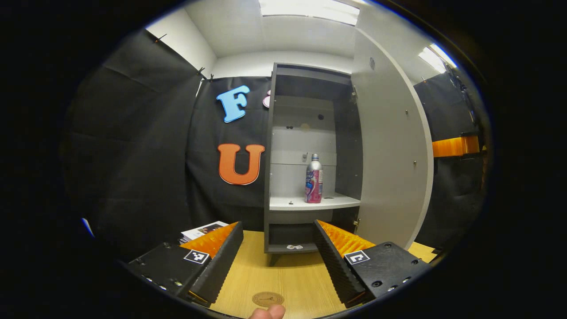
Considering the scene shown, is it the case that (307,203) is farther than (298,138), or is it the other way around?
(298,138)

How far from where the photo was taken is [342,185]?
627 millimetres

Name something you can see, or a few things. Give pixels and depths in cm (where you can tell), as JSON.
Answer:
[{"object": "dark cabinet", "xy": [310, 154]}, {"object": "pale door", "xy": [389, 154], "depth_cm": 32.4}, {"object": "pink label", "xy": [313, 178], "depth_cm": 48.2}, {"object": "round brown coaster", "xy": [268, 299]}, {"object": "table", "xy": [288, 275]}]

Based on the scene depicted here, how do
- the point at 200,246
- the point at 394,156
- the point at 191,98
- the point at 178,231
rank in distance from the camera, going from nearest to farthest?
the point at 200,246 < the point at 394,156 < the point at 178,231 < the point at 191,98

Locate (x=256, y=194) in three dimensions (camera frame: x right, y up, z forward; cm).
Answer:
(-15.8, -22.5, 81.8)

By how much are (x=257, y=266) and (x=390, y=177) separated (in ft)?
1.994

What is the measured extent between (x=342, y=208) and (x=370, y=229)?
0.231 metres

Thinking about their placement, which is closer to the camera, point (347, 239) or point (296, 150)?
point (347, 239)

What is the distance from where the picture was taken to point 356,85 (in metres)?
0.460

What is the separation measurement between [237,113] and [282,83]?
48.7 centimetres

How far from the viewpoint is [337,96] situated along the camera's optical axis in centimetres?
66.6

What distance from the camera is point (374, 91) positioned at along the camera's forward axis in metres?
0.359

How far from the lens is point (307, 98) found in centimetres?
75.0

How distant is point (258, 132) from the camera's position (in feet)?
2.995

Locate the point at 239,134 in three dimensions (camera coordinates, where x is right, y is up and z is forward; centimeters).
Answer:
(-28.7, 20.6, 89.7)

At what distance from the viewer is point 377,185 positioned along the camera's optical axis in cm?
36.8

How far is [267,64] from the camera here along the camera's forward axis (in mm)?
1167

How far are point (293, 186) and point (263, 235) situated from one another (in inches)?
15.93
